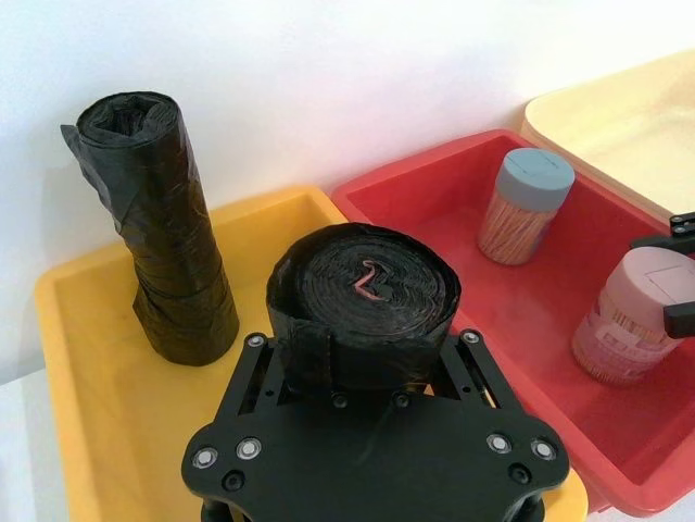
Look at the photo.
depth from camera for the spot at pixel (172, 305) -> Looks like 23.7 cm.
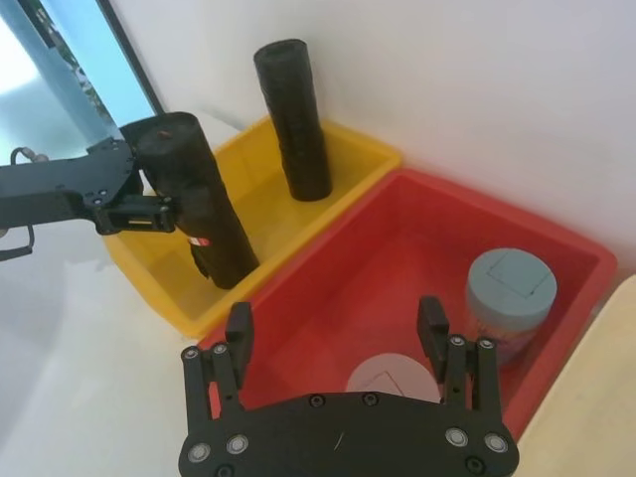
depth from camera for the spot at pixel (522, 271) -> Looks like 23.6 cm.
